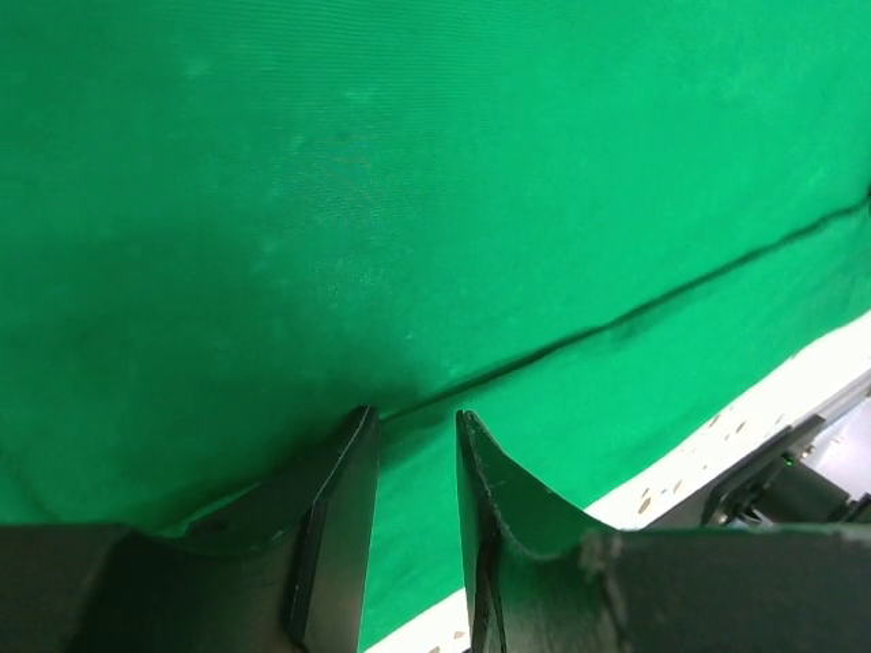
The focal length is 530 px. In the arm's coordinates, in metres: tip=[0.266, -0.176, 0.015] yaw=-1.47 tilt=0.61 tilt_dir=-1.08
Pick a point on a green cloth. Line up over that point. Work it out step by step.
Green cloth: pixel (286, 214)
Where the gripper would land: (400, 401)
Offset right in the image ≈ -0.024 m
Offset up in the image ≈ 0.064 m
Image right, in the arm's axes = (cos(yaw), sin(yaw)) = (cos(-1.47), sin(-1.47)) = (0.101, -0.995)
Image up, in the arm's axes = (-sin(yaw), cos(yaw)) = (0.995, 0.101)
Move = offset right × image right + offset up × image up = -0.024 × (0.101, -0.995) + 0.064 × (0.995, 0.101) = (0.061, 0.030) m
New position = tip + move = (0.266, -0.176) + (0.061, 0.030) = (0.327, -0.146) m
Length of the move = √(0.061² + 0.030²) = 0.068 m
Lined up already (within 0.02 m)? 0.068 ≥ 0.02, so no
